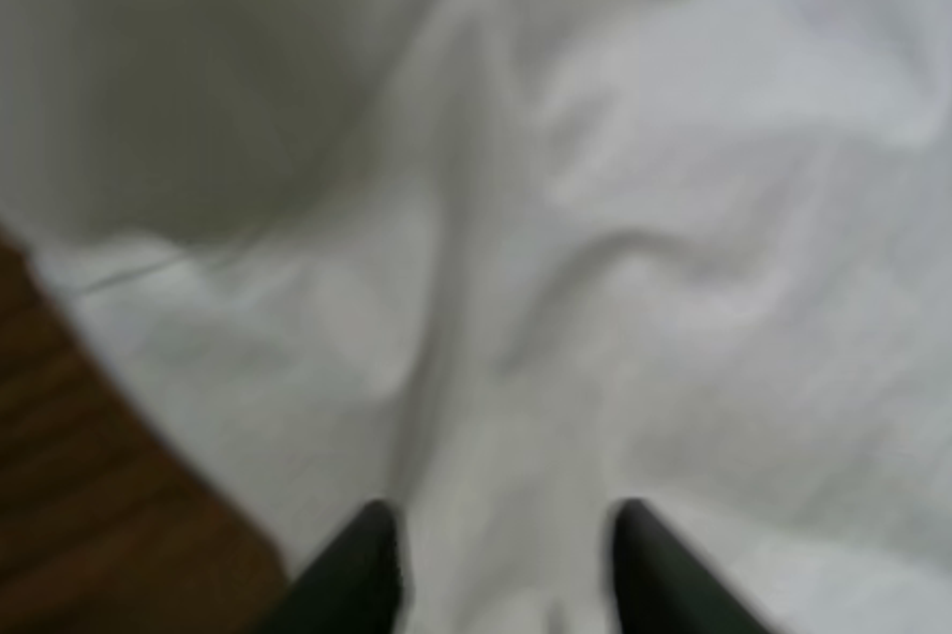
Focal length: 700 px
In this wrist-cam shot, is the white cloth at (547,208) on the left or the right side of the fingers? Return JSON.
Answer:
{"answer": "right"}
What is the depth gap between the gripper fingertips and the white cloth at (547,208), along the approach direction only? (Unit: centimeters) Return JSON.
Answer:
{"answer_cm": 10.1}
